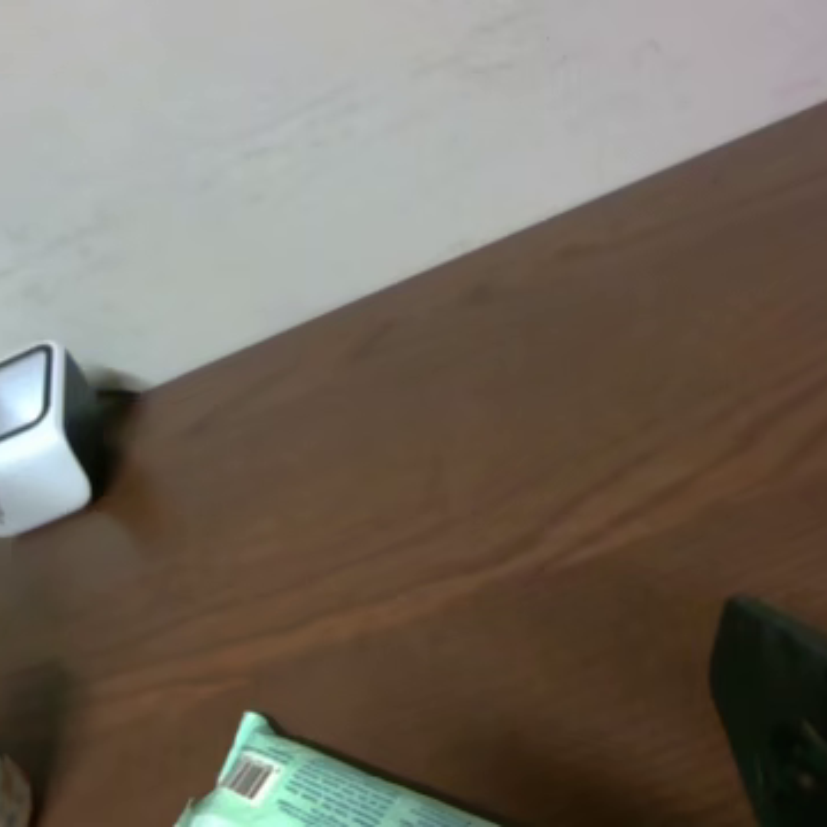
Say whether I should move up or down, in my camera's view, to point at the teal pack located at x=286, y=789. down
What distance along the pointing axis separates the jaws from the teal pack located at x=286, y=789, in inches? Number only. 4.0
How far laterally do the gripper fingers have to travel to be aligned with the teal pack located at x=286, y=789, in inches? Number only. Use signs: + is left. 0.4
